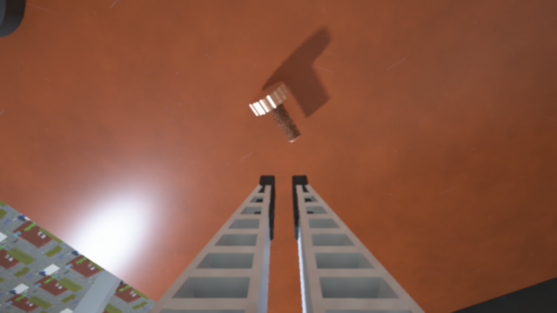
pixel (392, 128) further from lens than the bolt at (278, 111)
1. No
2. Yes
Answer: 2
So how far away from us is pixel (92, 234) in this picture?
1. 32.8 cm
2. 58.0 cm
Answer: 1
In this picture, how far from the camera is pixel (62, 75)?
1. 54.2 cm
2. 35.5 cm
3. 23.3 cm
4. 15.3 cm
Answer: 3
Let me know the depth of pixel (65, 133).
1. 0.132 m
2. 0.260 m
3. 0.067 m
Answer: 2
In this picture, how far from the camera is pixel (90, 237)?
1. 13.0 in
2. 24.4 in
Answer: 1
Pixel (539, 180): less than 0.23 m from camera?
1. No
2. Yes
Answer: 1
